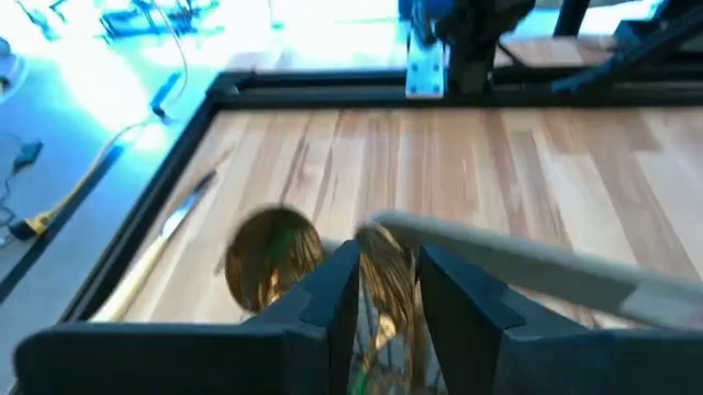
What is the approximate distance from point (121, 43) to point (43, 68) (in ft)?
1.70

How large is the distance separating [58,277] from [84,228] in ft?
0.72

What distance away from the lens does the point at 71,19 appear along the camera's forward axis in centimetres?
287.3

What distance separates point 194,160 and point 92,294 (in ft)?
0.65

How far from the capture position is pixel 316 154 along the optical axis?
1.485ft

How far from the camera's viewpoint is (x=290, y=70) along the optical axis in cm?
56.6

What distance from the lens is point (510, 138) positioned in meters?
0.44

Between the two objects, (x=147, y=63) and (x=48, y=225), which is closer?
(x=48, y=225)

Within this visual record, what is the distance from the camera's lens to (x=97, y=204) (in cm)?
149.5

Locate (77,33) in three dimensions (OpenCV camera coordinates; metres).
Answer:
(-2.167, -1.312, 2.746)

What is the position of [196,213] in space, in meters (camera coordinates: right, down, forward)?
(-0.183, 0.014, 0.408)

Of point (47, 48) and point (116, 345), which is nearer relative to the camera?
point (116, 345)

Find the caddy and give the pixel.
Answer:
[271,258]

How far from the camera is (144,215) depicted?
1.303 feet

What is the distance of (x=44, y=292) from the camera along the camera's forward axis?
4.033 feet

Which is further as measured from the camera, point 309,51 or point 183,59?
point 183,59

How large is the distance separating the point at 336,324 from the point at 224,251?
335mm

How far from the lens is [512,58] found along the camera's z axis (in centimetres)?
49.6
